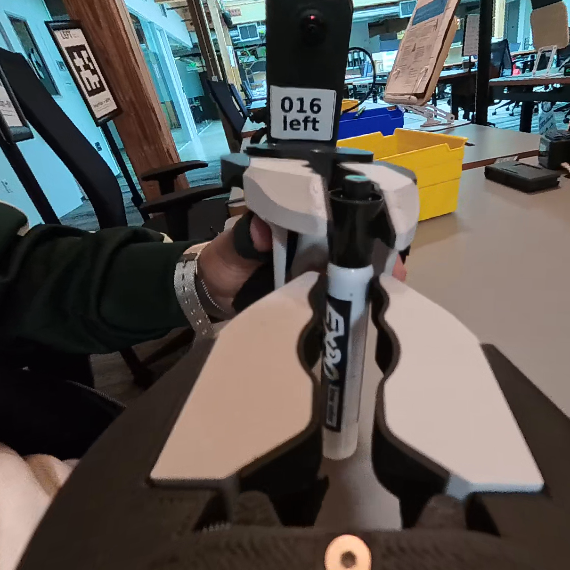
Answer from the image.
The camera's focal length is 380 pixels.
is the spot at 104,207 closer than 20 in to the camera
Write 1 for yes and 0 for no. 0
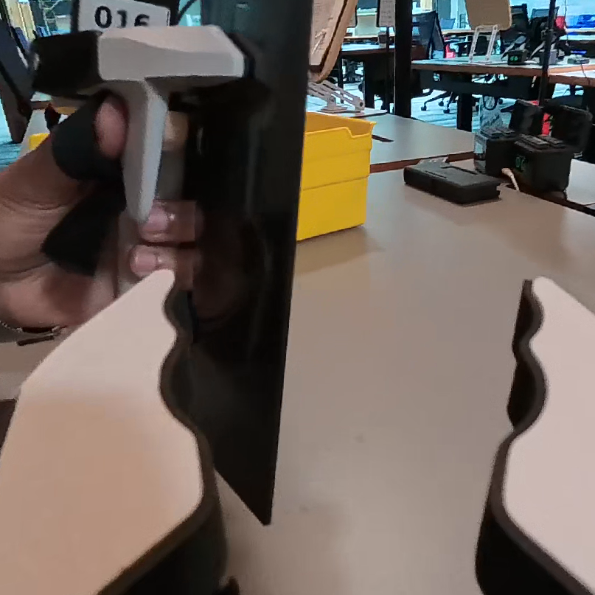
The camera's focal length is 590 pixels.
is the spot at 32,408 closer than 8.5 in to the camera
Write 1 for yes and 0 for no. 1
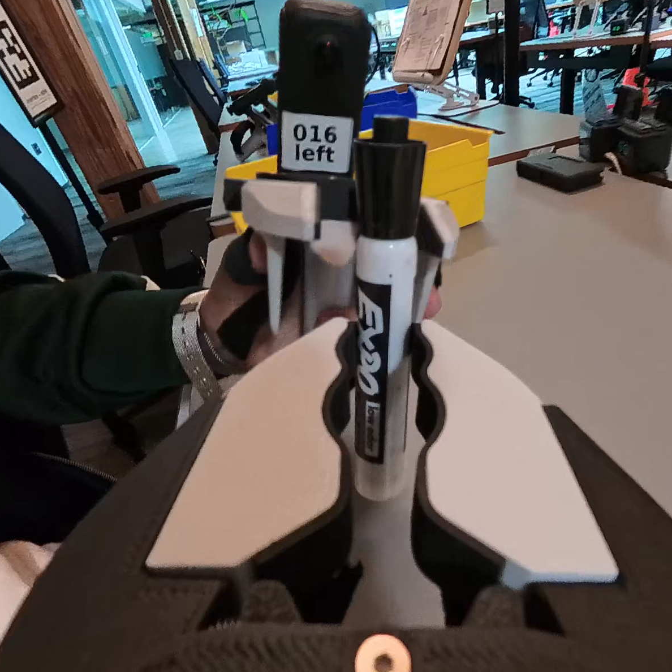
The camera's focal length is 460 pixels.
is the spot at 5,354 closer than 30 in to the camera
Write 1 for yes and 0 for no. 1
